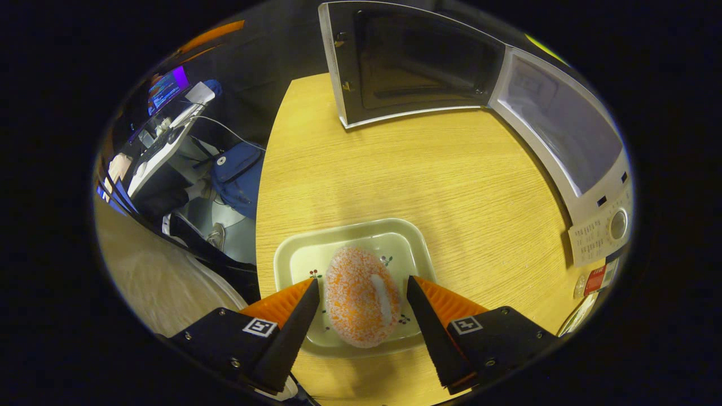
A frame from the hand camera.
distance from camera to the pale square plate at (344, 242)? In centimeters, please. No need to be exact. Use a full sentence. The distance from the camera to the pale square plate at (344, 242) is 18 cm.
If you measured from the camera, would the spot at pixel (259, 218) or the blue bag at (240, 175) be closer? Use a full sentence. From the camera's viewpoint, the closer of the spot at pixel (259, 218) and the blue bag at (240, 175) is the spot at pixel (259, 218).
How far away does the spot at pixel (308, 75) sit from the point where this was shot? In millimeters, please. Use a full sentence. The z-distance from the camera to the spot at pixel (308, 75) is 760 mm.
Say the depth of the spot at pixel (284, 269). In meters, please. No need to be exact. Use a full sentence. The spot at pixel (284, 269) appears at a camera distance of 0.16 m.
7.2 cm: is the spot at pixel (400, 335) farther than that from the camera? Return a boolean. true
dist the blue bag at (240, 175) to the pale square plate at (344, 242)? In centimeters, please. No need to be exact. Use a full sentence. The pale square plate at (344, 242) lies at a distance from the blue bag at (240, 175) of about 71 cm.
